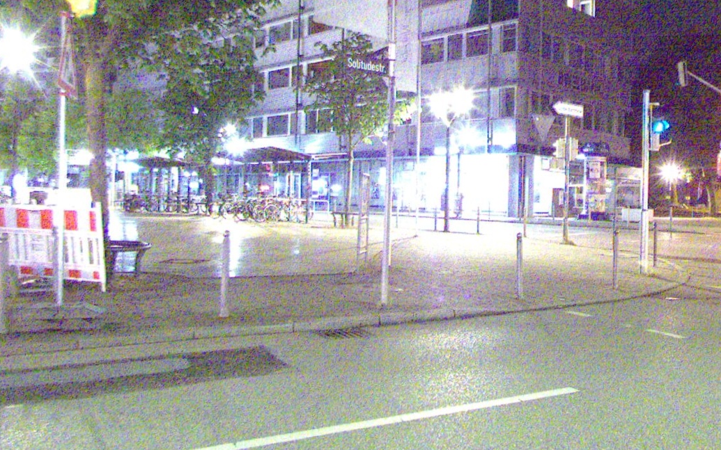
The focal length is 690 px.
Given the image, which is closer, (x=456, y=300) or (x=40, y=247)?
(x=456, y=300)

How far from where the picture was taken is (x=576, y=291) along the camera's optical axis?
962cm

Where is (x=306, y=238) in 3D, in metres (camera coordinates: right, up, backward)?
(-1.26, -0.30, -17.14)

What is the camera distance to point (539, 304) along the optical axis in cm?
885

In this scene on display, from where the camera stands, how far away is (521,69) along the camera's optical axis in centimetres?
3696

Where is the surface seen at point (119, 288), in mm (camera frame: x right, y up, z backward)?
(-2980, -756, -9131)

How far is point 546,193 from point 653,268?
92.1 feet

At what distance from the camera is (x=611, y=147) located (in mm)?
44223

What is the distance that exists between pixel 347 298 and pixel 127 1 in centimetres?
452

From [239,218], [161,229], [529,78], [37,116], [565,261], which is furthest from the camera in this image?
[37,116]

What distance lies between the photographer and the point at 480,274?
37.1ft

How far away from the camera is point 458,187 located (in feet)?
123

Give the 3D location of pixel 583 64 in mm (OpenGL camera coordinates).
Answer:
(14552, 10063, -42855)

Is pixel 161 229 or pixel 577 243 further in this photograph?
pixel 161 229

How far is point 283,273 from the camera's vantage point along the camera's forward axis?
423 inches

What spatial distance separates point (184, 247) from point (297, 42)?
39247 millimetres

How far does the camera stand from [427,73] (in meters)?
41.8

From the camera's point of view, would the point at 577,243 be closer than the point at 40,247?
No

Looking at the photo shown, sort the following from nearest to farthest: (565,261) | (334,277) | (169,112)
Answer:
(334,277) → (565,261) → (169,112)

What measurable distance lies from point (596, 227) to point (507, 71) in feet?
46.7

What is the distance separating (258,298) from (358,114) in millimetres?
14237

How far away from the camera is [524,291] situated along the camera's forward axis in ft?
32.2

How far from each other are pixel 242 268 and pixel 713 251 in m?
12.4
